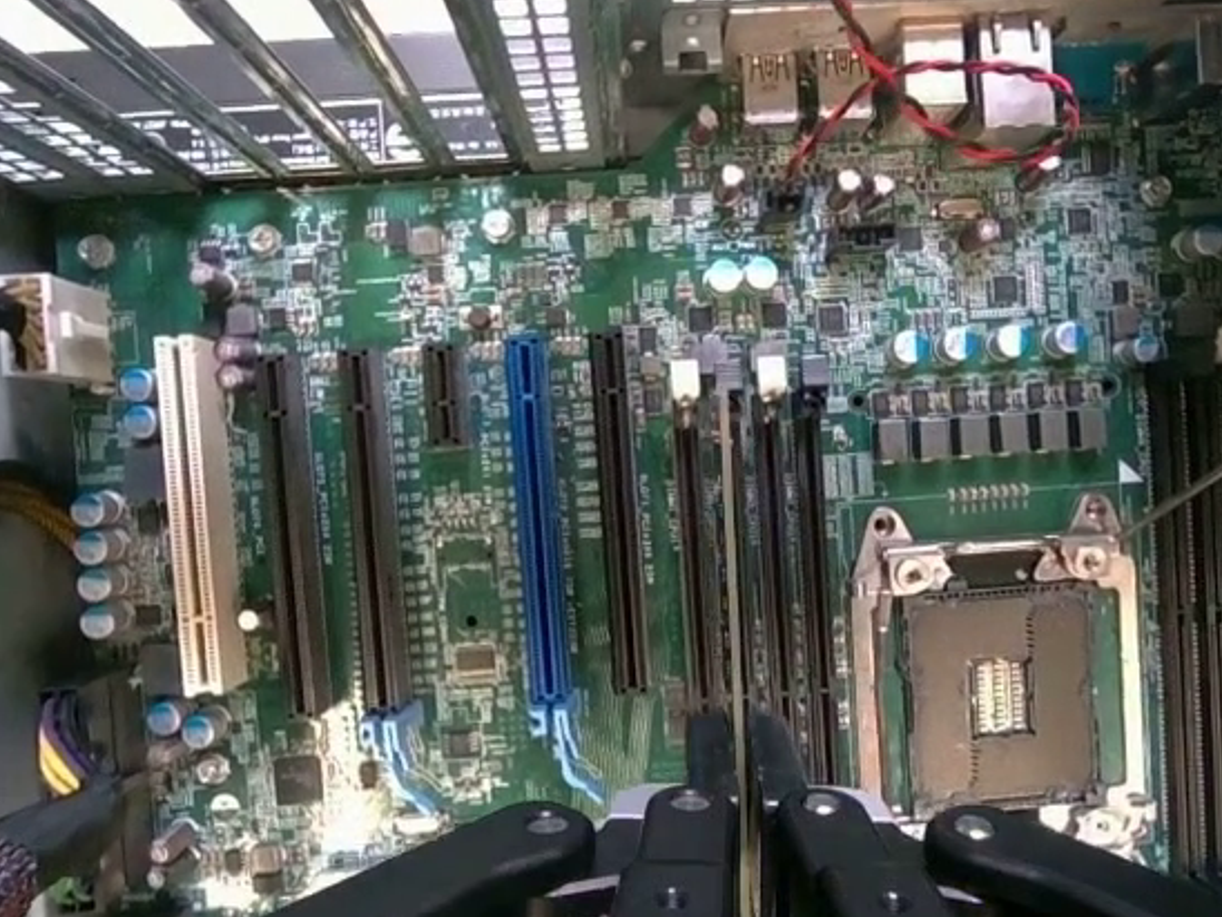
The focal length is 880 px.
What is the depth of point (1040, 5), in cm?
19.4
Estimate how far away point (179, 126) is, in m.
0.18
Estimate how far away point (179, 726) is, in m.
0.22
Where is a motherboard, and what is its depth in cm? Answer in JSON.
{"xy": [487, 478], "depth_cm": 22.5}
